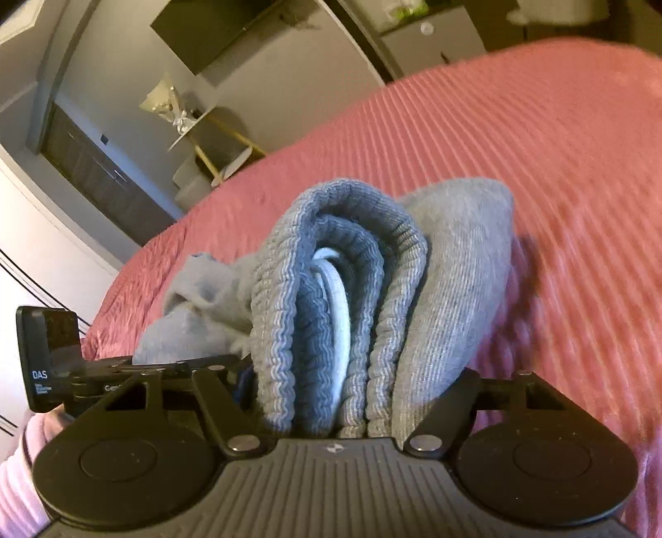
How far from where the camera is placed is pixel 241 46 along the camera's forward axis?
4.857 ft

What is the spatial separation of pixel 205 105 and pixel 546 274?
7.602 ft

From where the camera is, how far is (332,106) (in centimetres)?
173.3

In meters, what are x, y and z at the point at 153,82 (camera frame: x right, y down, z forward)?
(-1.322, -1.467, 1.649)

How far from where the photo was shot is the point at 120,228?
8.662 feet

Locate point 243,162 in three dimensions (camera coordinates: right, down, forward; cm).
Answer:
(-62.0, -82.2, 195.3)

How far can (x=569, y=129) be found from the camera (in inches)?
9.18

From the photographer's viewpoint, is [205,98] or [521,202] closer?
[521,202]

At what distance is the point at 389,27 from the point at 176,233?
50.22 inches

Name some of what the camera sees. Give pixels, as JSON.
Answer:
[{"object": "doubled waistband", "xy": [331, 248]}]

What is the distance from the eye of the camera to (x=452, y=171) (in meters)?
0.289

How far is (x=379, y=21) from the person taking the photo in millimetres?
1202

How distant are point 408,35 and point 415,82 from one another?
35.39 inches

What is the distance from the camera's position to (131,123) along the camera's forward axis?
1.917 m

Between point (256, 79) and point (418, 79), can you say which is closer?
point (418, 79)

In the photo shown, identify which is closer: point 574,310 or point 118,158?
point 574,310

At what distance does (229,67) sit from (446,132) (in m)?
1.931

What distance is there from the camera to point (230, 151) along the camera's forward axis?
2.053 metres
